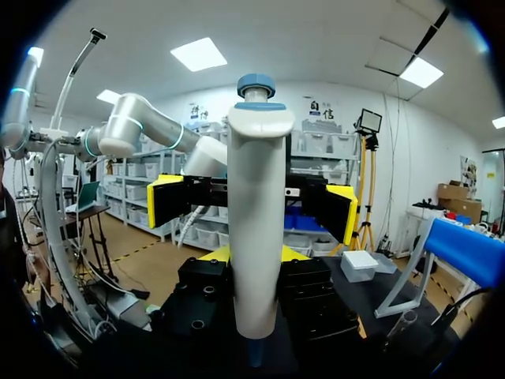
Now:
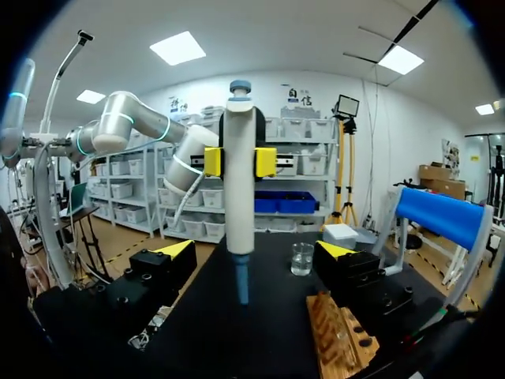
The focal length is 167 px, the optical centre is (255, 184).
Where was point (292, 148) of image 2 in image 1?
[313, 162]
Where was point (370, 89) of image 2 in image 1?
[392, 104]
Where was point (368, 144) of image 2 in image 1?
[388, 162]
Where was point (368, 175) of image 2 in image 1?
[387, 194]
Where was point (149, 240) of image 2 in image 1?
[159, 244]
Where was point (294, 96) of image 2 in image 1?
[316, 109]
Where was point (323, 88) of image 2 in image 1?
[345, 102]
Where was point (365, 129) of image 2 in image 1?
[386, 146]
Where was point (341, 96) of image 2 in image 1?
[364, 111]
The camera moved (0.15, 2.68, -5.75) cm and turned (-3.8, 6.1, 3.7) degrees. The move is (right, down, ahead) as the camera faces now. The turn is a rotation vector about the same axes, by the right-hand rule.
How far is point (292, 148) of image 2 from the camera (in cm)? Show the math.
In image 1: (313, 162)
Lens distortion: small
Without the rotation = (313, 162) rotated by (3.8, -6.1, -3.7) degrees = (292, 148)
Disparity in x = 292 - 292 = 0 px, too small to triangulate
Depth ≈ 215.4 cm
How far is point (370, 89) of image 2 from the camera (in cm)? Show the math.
In image 1: (392, 104)
Lens distortion: too large to triangulate
Depth ≈ 201.2 cm
